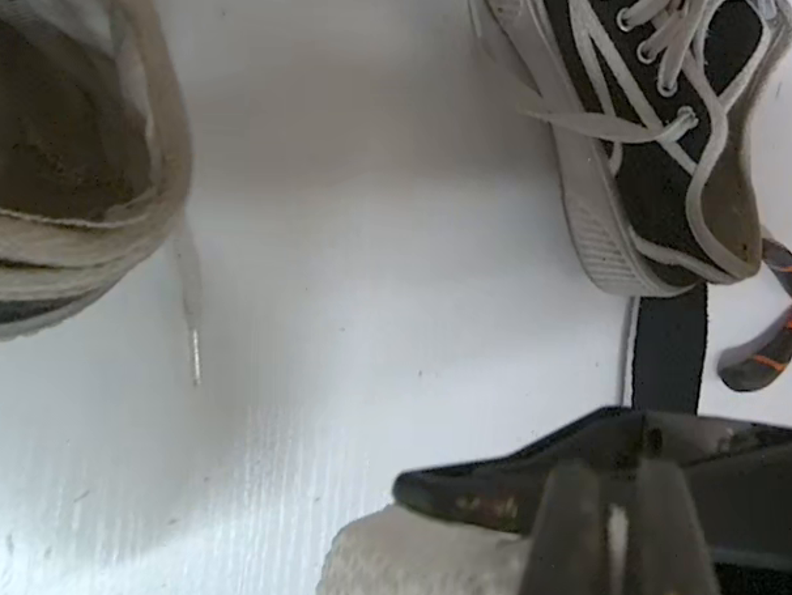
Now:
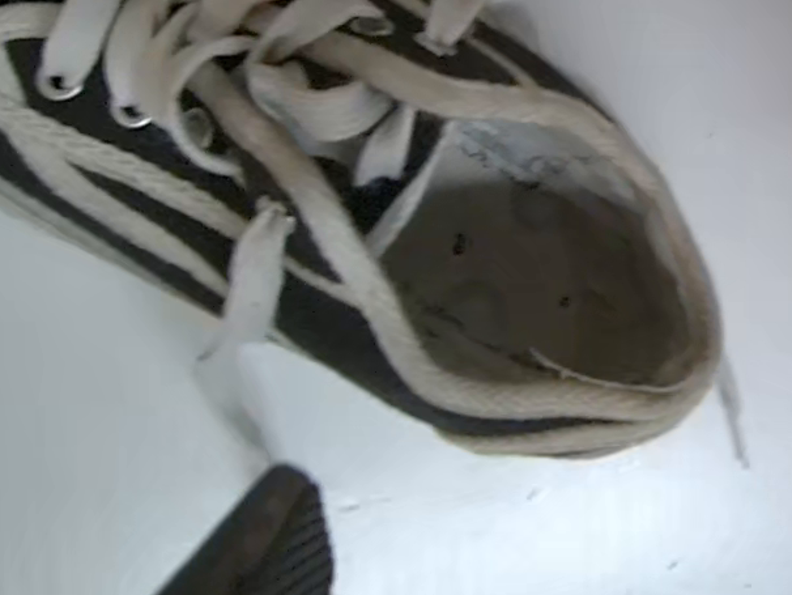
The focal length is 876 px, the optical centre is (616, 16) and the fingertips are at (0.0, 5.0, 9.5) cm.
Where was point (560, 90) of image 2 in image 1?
out of view
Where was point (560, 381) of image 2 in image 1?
out of view
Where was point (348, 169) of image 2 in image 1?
out of view
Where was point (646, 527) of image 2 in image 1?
[53, 456]
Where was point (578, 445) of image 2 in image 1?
out of view
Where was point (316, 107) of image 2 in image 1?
out of view
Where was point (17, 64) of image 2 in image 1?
out of view
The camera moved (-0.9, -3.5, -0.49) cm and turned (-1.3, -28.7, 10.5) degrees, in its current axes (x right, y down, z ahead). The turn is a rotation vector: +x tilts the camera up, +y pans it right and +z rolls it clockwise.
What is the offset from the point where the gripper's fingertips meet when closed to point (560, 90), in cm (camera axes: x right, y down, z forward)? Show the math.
Same point in image 1: out of view, so can't triangulate
Depth by eye ≈ 19.4 cm
Right of the camera = (x − centre x) × depth ÷ focal length = (560 − 616) × 19.4 ÷ 876 = -1.2 cm
Down from the camera = (y − centre y) × depth ÷ focal length = (90 − 16) × 19.4 ÷ 876 = 1.6 cm
From the fingertips = (right, down, depth) − fingertips = (-1.2, 1.6, 19.4) − (0.0, 5.0, 9.5) = (-1.2, -3.4, 9.9) cm
Between the fingers? no
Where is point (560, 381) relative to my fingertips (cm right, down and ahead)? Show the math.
Same point in image 1: out of view, so can't triangulate
Depth by eye ≈ 19.3 cm
Right of the camera ≈ -1.2 cm
Down from the camera ≈ 7.5 cm
From the fingertips = (right, down, depth) − fingertips = (-1.2, 7.5, 19.3) − (0.0, 5.0, 9.5) = (-1.2, 2.5, 9.8) cm
Between the fingers? no
